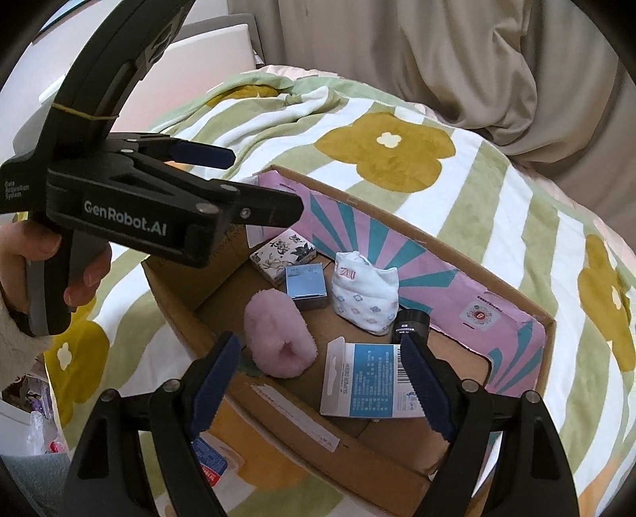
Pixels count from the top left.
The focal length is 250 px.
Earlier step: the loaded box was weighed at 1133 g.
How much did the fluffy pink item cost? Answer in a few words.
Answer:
Can't tell from the photo.
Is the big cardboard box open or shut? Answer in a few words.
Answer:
It's open.
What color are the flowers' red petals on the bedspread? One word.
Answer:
Yellow
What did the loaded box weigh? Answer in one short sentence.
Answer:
The loaded box weighed 1133 g.
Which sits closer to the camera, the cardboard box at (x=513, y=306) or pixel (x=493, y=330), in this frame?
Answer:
the cardboard box at (x=513, y=306)
